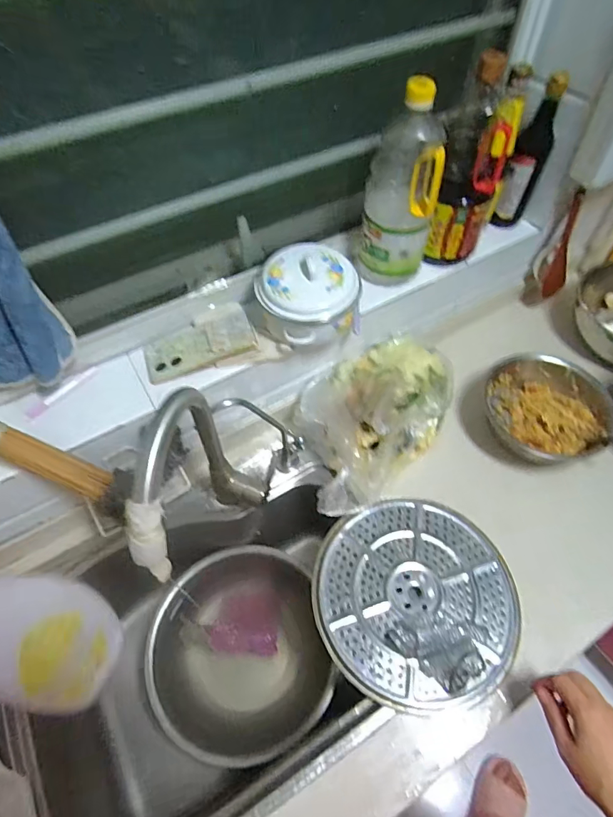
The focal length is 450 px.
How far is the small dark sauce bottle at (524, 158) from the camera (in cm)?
82.6
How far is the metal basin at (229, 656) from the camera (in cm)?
77.8
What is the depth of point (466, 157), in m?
0.69
